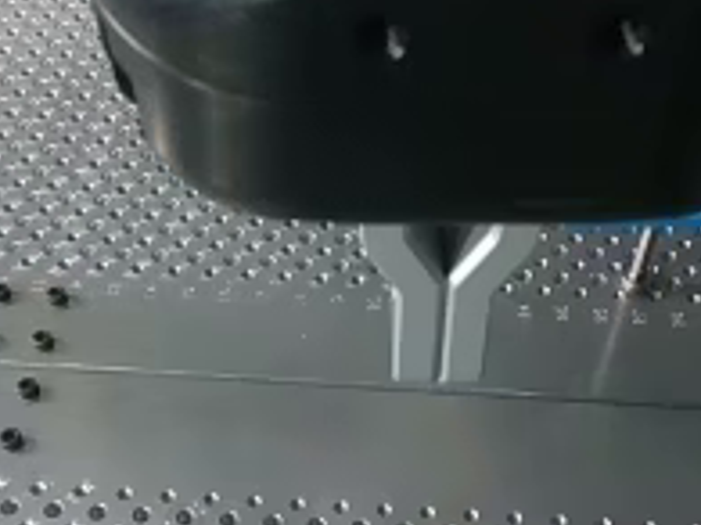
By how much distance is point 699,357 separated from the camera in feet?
1.825

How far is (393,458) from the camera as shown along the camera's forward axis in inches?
20.18

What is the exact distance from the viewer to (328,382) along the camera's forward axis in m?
0.543

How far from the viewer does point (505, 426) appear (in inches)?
20.72

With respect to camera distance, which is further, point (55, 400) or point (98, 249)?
point (98, 249)

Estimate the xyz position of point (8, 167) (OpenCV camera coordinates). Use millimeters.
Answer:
(-200, -56, 646)

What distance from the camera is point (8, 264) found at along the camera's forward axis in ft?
1.948

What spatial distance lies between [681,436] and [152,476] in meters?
0.253

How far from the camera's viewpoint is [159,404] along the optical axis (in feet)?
1.746

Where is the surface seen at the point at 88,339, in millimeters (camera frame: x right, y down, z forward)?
(-135, 40, 559)

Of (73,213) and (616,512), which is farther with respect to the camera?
(73,213)

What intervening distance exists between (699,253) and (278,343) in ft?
0.785

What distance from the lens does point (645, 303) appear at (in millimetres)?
581

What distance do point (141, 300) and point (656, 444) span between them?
27.2 centimetres

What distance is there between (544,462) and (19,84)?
408mm

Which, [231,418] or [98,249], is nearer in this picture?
[231,418]

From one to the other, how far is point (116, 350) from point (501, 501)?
207mm

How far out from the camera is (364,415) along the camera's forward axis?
52.9 centimetres

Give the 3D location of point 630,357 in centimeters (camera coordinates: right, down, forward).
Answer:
(14.3, 4.9, 55.6)

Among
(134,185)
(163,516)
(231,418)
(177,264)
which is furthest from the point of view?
(134,185)

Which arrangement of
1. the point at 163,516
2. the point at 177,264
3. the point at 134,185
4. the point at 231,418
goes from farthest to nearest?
the point at 134,185
the point at 177,264
the point at 231,418
the point at 163,516

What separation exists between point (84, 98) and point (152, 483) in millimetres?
287

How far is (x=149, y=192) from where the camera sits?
0.633 metres
